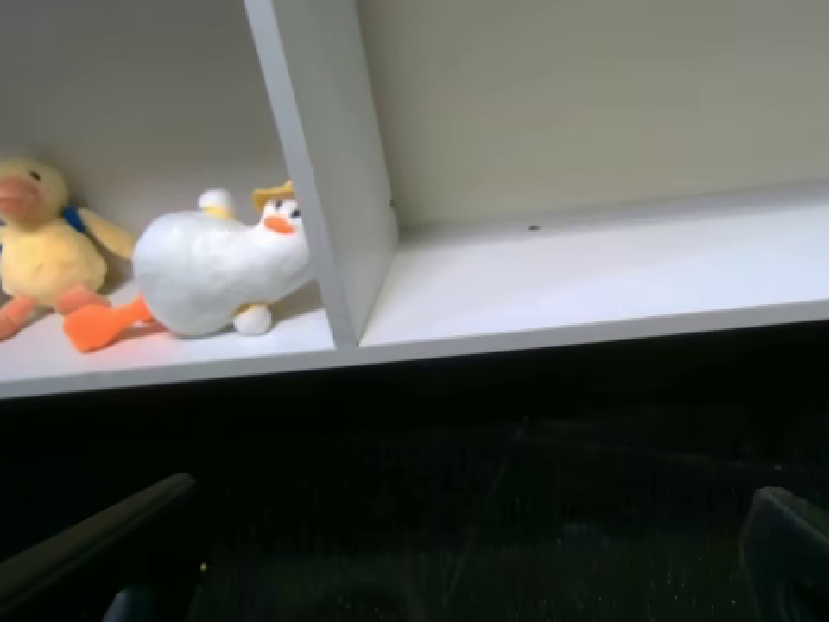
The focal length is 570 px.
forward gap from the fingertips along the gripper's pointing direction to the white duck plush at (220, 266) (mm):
226
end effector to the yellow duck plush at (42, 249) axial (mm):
292
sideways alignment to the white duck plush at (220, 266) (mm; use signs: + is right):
-153
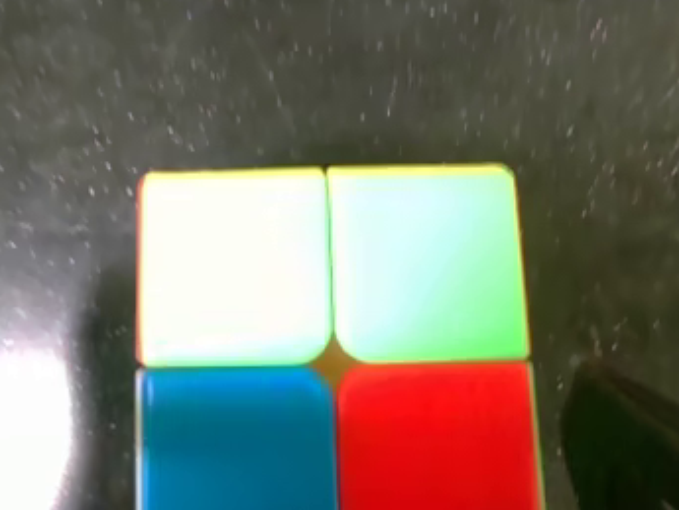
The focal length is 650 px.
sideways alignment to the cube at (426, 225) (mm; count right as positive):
21
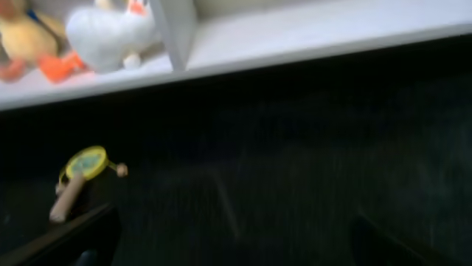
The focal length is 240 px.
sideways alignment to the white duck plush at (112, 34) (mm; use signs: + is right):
-146
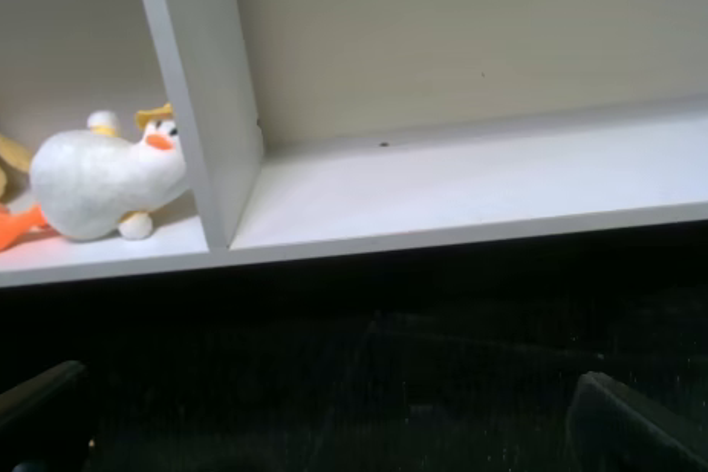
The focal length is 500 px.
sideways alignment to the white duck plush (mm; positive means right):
-153
